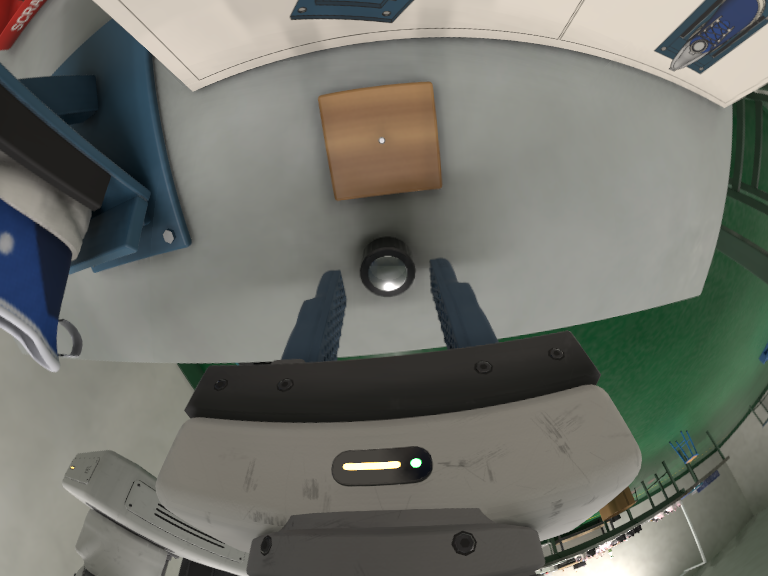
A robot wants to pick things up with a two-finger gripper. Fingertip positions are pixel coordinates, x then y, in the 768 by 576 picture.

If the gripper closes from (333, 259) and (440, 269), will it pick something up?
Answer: Yes

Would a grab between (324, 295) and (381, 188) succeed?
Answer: No

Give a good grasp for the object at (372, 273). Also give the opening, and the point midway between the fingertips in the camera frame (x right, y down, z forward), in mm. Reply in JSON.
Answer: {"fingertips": [[344, 265], [431, 261]], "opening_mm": 53, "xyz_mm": [2, -15, 180]}

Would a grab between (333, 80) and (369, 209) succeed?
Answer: Yes

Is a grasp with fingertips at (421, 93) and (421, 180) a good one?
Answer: No

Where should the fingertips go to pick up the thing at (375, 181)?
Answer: [[307, 152], [457, 133]]

